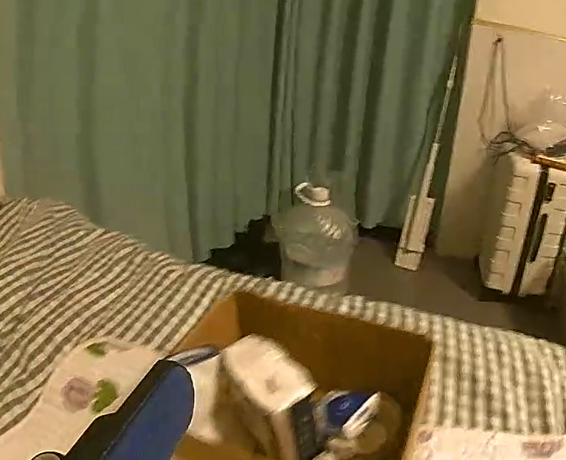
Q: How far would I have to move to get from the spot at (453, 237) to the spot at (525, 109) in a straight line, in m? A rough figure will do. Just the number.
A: 0.7
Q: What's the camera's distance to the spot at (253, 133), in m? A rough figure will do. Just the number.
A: 2.1
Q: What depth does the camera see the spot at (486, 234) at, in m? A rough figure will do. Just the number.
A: 1.9
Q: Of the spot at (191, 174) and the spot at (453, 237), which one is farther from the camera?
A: spot at (453, 237)
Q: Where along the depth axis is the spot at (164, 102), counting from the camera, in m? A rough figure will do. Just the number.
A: 1.5
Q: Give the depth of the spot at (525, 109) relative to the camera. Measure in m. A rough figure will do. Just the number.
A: 1.8
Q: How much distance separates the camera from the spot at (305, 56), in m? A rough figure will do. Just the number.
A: 2.1
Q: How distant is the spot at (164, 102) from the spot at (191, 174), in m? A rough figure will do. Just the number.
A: 0.3
